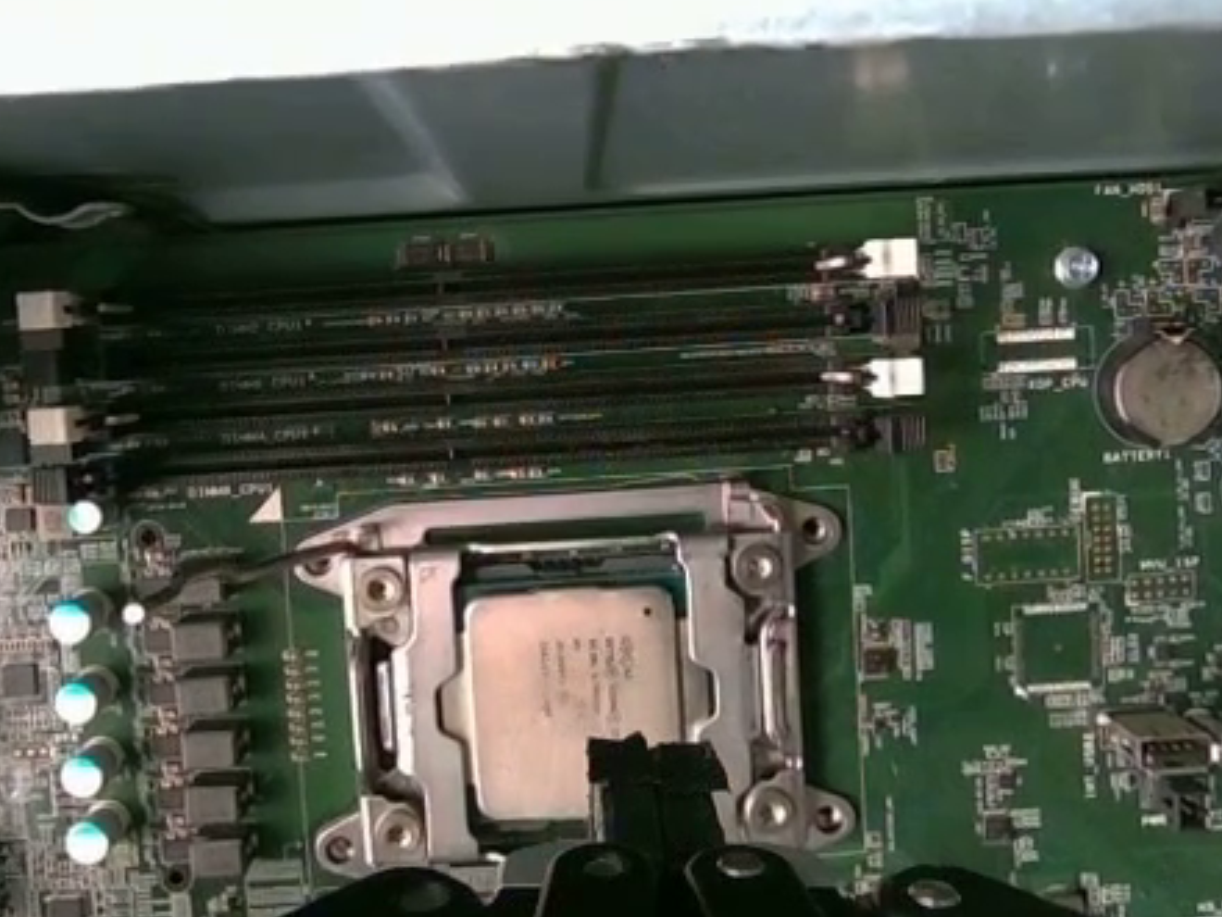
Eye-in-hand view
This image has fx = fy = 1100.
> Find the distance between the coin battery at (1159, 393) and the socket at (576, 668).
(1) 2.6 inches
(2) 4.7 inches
2
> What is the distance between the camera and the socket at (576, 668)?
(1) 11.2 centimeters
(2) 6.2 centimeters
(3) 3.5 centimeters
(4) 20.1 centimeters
4
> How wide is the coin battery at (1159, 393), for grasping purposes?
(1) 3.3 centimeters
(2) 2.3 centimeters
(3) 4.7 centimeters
2
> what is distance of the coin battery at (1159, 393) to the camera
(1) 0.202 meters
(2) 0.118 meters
1
